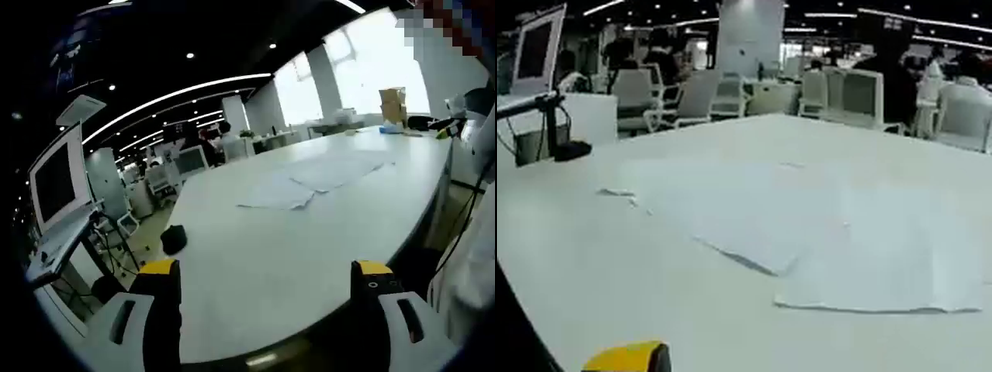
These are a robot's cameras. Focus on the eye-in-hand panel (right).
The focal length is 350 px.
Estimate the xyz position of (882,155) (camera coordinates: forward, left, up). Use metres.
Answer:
(0.821, -0.345, 0.079)

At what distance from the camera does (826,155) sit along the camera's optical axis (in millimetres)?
801

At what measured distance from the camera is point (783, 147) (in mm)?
868

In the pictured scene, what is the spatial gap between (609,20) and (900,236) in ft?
23.77

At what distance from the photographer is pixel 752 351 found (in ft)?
0.81

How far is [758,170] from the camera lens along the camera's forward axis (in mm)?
678

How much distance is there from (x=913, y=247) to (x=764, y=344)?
0.24 meters

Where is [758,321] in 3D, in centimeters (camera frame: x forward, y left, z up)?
(28.0, -0.8, -11.4)

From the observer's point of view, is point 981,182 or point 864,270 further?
point 981,182

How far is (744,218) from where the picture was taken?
47.5cm

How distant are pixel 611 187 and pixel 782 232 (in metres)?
0.33

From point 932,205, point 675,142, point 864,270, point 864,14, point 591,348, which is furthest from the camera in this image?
point 864,14

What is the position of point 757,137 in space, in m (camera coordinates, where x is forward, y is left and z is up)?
(0.969, -0.035, 0.135)

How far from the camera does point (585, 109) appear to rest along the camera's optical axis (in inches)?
86.55

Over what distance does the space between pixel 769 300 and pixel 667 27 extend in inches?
251.87

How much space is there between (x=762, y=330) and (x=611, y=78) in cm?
362.3

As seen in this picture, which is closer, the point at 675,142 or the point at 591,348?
the point at 591,348

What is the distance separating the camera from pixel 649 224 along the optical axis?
0.46m

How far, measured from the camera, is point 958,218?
1.514 feet

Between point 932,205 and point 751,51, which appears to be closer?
point 932,205

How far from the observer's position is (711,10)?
18.418 feet

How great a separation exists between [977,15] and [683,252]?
6.17m

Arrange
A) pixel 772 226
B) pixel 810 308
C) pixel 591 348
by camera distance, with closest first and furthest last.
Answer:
pixel 591 348 → pixel 810 308 → pixel 772 226
